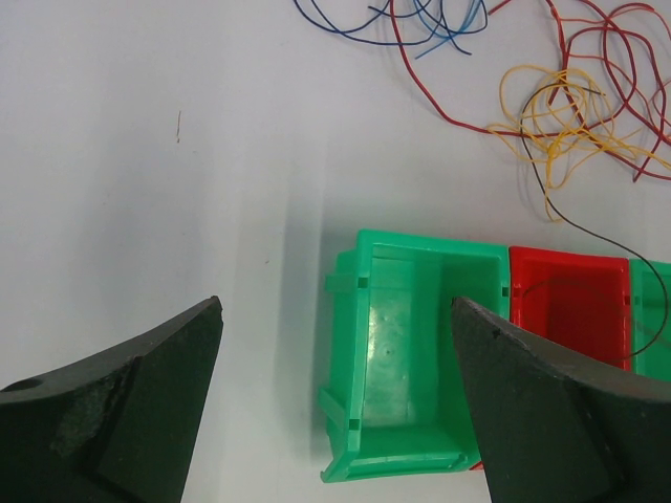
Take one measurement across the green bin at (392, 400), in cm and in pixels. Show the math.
Physical span ≈ 17.5 cm
Opposite edges: (406, 474), (421, 237)
Span in pixels = √((421 − 406)² + (474 − 237)²) = 237 px
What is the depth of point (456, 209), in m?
0.383
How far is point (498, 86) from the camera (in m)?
0.409
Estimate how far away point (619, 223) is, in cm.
44.5
